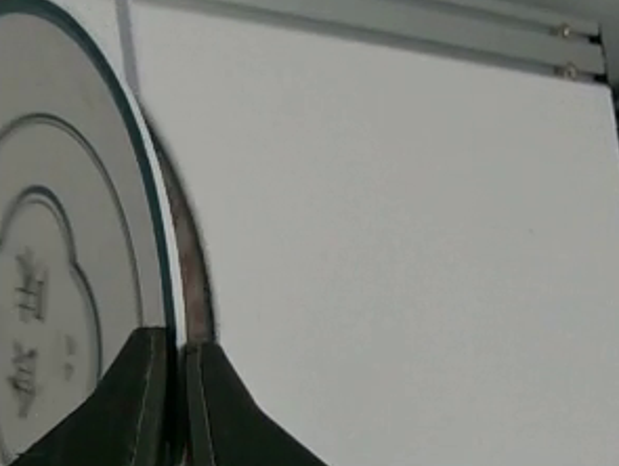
Question: Which is more close to camera, the spot at (615,22) or the spot at (575,152)?
Answer: the spot at (575,152)

Question: What's the depth to the spot at (458,425)? Roughly is fine.
Answer: 46 centimetres

Question: closer one? the spot at (240,366) / the spot at (416,103)
Answer: the spot at (240,366)

Question: What's the length of the vector from the spot at (615,22) to the spot at (389,217)? Roughly is fine.
Answer: 31 centimetres

Question: i need the depth for the spot at (389,217)
Roughly is fine.
Answer: 47 centimetres

Question: What distance is the spot at (284,40) from the camera at? Roughly is fine.
Answer: 46 centimetres

Question: For the log: distance between the spot at (575,152) and the spot at (416,103)? Roughly is fine.
Answer: 13 centimetres

